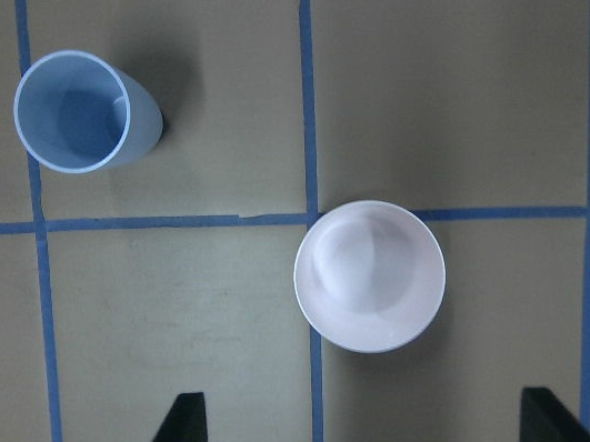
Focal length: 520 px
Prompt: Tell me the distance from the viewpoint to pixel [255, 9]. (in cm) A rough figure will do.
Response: roughly 43 centimeters

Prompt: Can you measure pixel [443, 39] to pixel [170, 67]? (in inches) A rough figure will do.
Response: roughly 9 inches

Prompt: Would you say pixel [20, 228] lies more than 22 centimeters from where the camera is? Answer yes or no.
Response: yes

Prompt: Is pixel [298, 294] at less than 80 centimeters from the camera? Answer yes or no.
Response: yes

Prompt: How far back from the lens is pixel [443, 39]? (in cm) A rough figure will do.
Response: roughly 42 centimeters

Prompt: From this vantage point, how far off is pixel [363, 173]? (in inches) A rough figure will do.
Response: roughly 17 inches

